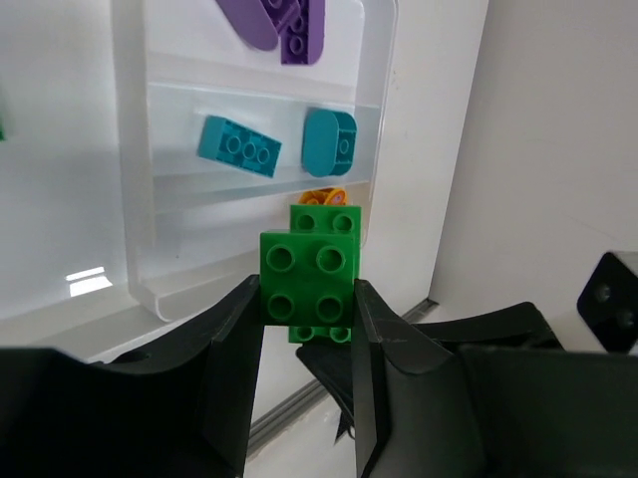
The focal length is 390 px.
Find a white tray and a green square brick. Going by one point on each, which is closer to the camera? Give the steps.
White tray: at (197, 213), depth ~ 31.1 cm
Green square brick: at (306, 271), depth ~ 13.7 cm
Depths: 13.7 < 31.1
Closer to the camera: green square brick
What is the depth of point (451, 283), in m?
0.88
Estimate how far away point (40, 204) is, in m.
0.22
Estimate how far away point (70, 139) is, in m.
0.23
